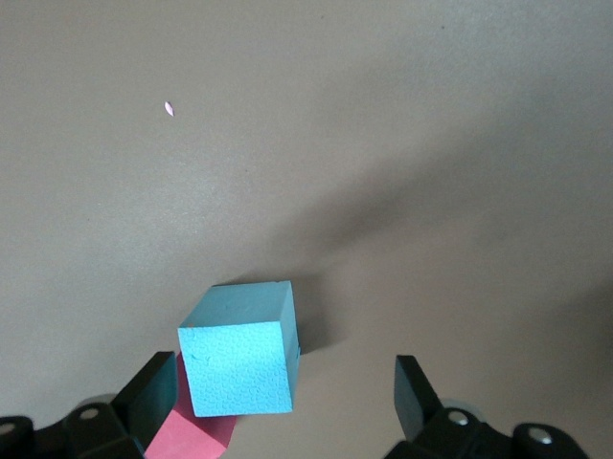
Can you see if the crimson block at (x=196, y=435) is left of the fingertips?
yes
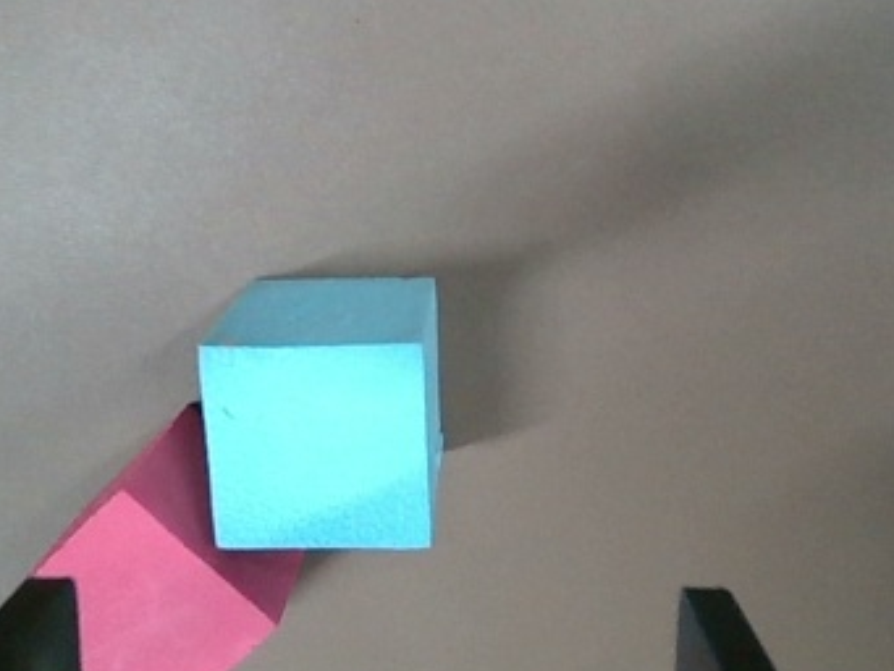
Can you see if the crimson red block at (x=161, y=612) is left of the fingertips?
yes
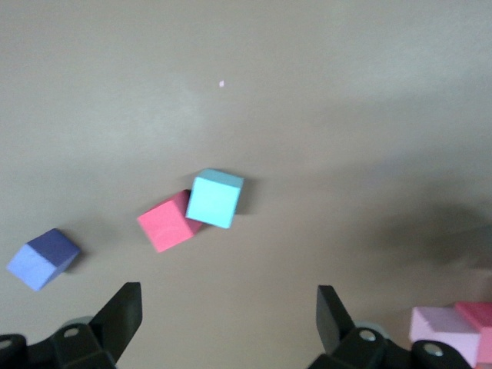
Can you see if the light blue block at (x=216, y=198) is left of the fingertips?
yes
